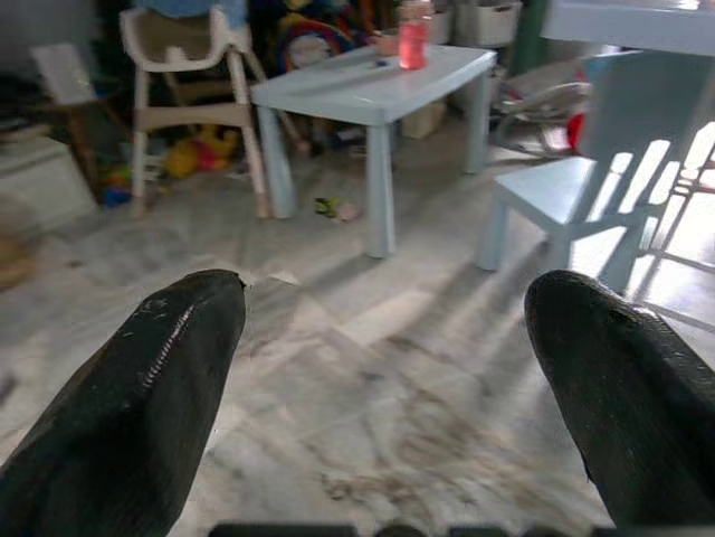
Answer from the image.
- How far from the camera would you say the point at (638,337) is?
- roughly 6.9 centimetres
- How far away does the point at (461,293) sit from the point where this was shot?
- roughly 127.4 centimetres
- What's the depth of the point at (152,349) in this frame?
- roughly 6.5 centimetres
